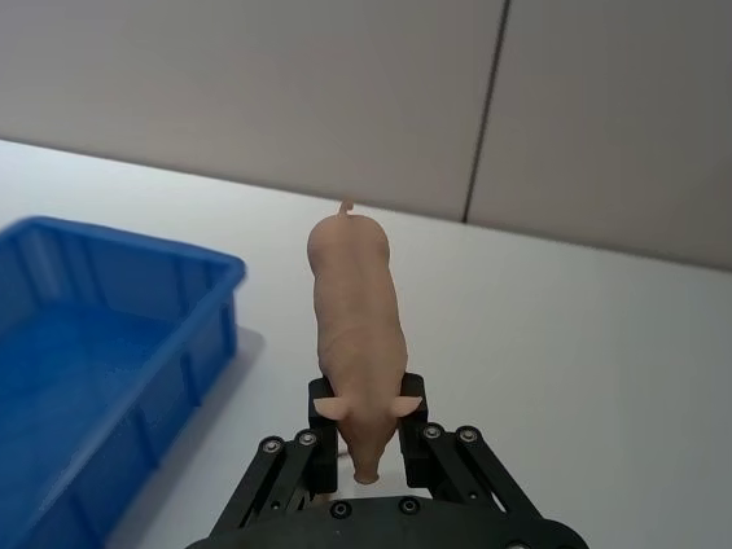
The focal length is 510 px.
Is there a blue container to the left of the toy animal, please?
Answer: Yes, there is.
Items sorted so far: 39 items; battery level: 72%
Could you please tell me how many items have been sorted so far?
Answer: So far, 39 items have been sorted.
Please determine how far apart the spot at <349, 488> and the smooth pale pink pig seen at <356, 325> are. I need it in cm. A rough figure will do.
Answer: 15 cm
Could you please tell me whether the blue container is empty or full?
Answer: It looks empty.
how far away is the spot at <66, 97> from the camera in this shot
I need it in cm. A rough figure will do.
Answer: 59 cm
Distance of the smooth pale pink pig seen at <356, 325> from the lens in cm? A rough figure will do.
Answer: 16 cm
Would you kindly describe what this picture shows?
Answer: A black gripper is positioned around the head of a pinkish toy pig on a white surface, with a blue plastic bin to the left and a pale panelled wall behind.
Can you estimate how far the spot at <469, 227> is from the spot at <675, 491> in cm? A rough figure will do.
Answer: 30 cm
